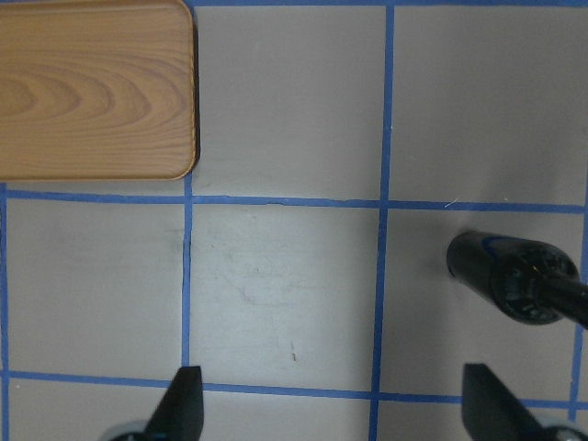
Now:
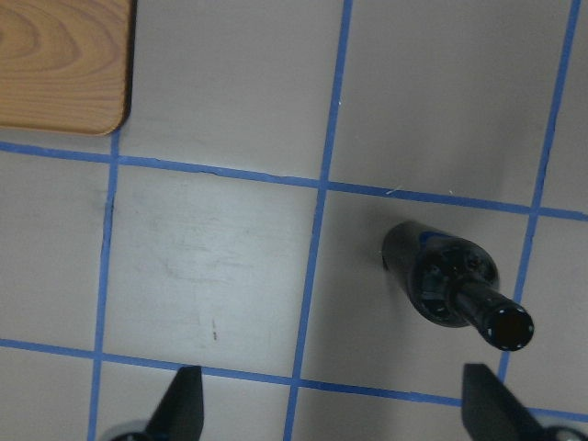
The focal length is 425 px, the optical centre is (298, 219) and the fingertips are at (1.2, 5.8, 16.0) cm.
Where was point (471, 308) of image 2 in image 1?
[566, 303]
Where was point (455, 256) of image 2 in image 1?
[533, 257]
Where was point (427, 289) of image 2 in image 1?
[511, 291]
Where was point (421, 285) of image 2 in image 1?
[504, 287]
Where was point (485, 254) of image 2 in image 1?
[560, 252]
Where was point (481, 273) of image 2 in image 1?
[562, 270]
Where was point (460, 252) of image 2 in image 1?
[537, 253]
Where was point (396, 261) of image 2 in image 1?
[464, 269]
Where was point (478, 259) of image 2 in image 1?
[555, 257]
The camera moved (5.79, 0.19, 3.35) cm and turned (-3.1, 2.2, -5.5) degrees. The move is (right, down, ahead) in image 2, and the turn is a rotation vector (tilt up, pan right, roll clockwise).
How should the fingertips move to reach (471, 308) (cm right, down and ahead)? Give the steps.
Same point in image 1: (566, 303)
Lens distortion: small
Corrected for the turn = (566, 303) rotated by (3.1, -2.2, 5.5) degrees = (533, 301)
Parallax in x = 533 - 471 = 62 px
Pixels from centre = 533 - 298 = 235 px
Depth = (focal length * move right - pixels from centre * move ahead) / parallax = (425 * 5.79 - 235 * 3.35) / 62 = (2460.75 - 787.25) / 62 = 1673.5 / 62 = 27.0 cm
Right of the camera = (x - centre x) * depth / focal length = (471 - 298) * 27.0 / 425 = 11.0 cm
Down from the camera = (y - centre y) * depth / focal length = (308 - 219) * 27.0 / 425 = 5.7 cm
From the fingertips = (right, down, depth) - fingertips = (11.0, 5.7, 27.0) - (1.2, 5.8, 16.0) = (9.8, -0.1, 11.0) cm
Between the fingers? no
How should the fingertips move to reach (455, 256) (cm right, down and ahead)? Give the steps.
Same point in image 1: (533, 257)
Lens distortion: small
Corrected for the turn = (533, 257) rotated by (3.1, -2.2, 5.5) degrees = (508, 254)
Parallax in x = 508 - 455 = 53 px
Pixels from centre = 508 - 298 = 210 px
Depth = (focal length * move right - pixels from centre * move ahead) / parallax = (425 * 5.79 - 210 * 3.35) / 53 = (2460.75 - 703.5) / 53 = 1757.25 / 53 = 33.2 cm
Right of the camera = (x - centre x) * depth / focal length = (455 - 298) * 33.2 / 425 = 12.3 cm
Down from the camera = (y - centre y) * depth / focal length = (256 - 219) * 33.2 / 425 = 2.9 cm
From the fingertips = (right, down, depth) - fingertips = (12.3, 2.9, 33.2) - (1.2, 5.8, 16.0) = (11.1, -2.9, 17.2) cm
Between the fingers? no
